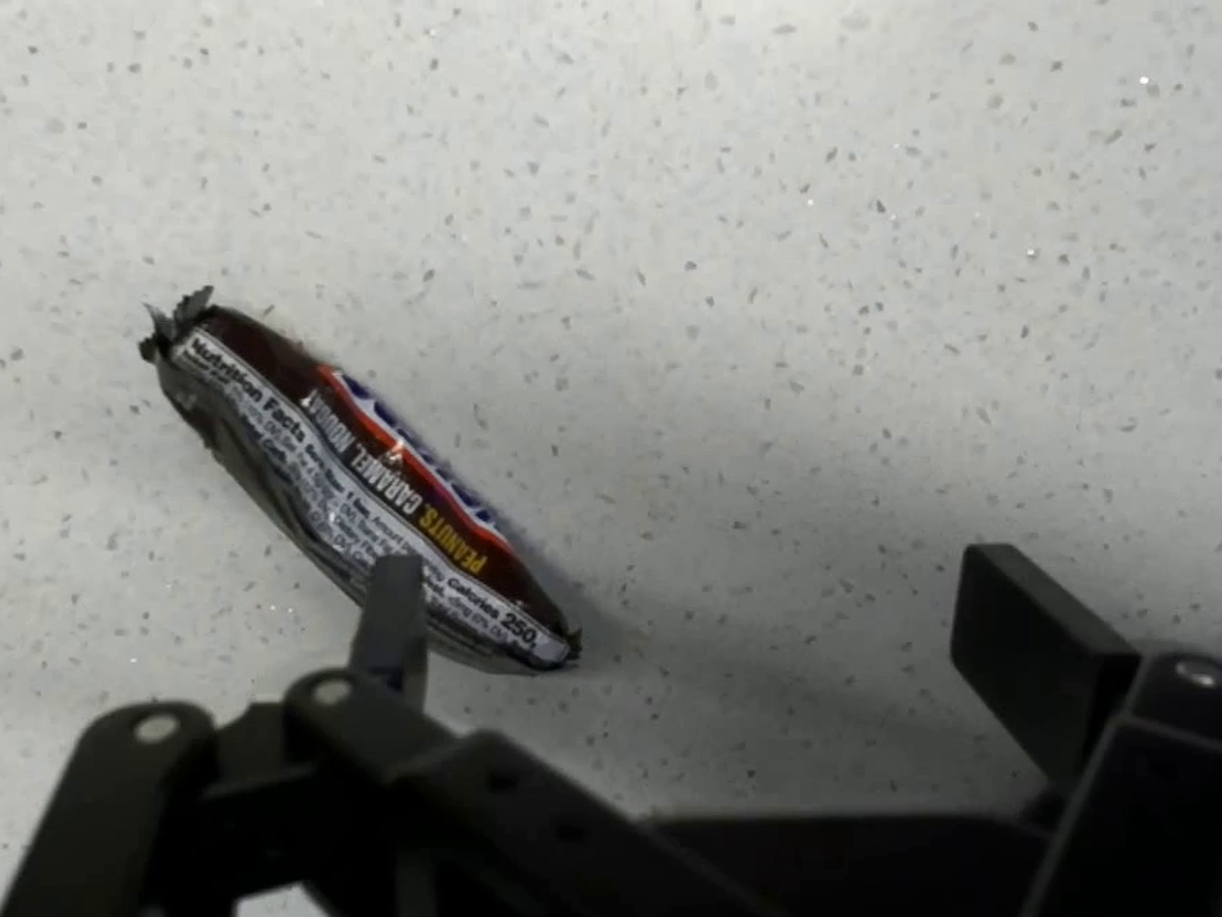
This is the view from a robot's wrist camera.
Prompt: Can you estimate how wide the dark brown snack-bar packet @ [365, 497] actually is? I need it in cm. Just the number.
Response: 3.8

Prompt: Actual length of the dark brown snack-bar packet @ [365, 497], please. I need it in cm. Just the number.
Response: 11.7

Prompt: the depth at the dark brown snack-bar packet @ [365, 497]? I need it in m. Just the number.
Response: 0.234

